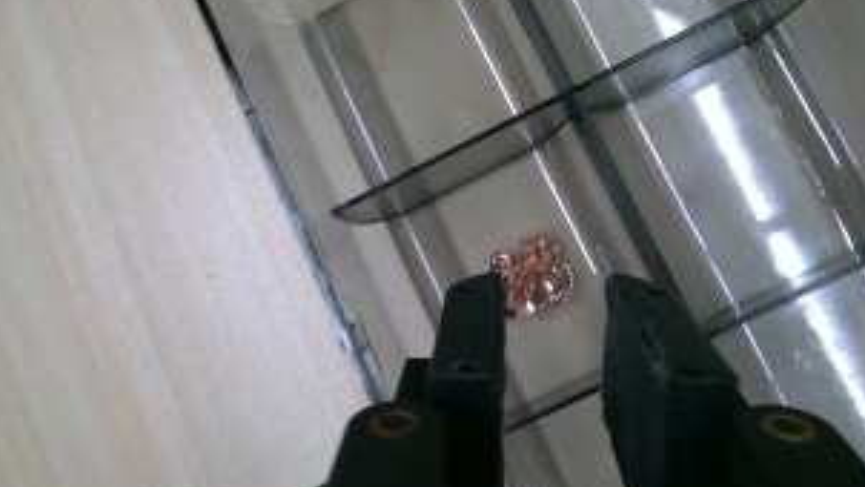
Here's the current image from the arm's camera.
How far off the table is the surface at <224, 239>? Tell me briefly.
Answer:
It's 0.0 centimeters up.
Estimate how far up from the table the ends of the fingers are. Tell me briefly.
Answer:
I'd estimate 4.4 centimeters.
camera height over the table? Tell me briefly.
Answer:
The camera is at 15.7 centimeters.
